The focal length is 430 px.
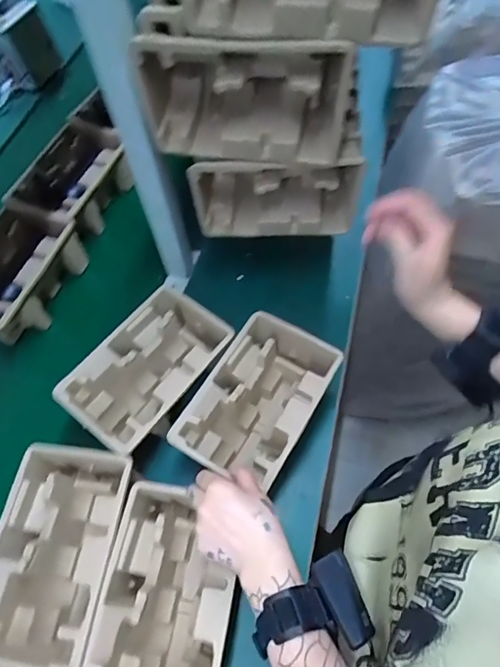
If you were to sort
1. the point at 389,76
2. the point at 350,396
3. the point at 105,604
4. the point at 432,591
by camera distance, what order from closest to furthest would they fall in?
the point at 432,591 → the point at 105,604 → the point at 389,76 → the point at 350,396

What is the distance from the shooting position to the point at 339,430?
55.72 inches

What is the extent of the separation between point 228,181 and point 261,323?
0.215 metres

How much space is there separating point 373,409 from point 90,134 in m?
0.993

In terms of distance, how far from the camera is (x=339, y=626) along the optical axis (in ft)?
1.185

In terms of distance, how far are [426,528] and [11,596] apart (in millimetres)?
475

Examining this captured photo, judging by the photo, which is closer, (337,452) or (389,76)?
(389,76)

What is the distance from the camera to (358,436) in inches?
55.69

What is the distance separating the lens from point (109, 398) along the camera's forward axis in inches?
24.73

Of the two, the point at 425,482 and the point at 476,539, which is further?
the point at 425,482

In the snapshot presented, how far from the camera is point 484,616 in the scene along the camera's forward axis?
19.8cm

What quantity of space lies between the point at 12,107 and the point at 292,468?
1087 mm

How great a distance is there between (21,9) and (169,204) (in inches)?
28.24

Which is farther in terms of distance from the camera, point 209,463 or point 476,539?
point 209,463

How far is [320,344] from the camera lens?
0.603 m

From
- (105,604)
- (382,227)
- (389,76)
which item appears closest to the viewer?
(382,227)

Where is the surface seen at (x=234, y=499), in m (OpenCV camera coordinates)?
(-0.016, 0.169, 0.435)

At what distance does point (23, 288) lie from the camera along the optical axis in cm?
66.9

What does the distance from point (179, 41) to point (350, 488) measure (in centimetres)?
129.5

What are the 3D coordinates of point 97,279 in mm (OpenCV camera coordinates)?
(-307, -109, 860)

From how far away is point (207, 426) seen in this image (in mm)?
573

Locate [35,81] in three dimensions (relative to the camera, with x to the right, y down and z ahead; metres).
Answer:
(-0.519, -0.609, 1.032)

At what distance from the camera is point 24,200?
29.93 inches
